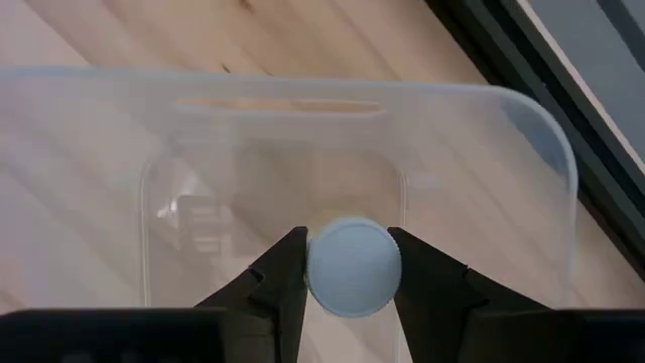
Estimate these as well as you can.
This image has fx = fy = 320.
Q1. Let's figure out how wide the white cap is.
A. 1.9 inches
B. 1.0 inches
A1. B.

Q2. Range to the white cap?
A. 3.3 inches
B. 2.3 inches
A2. A.

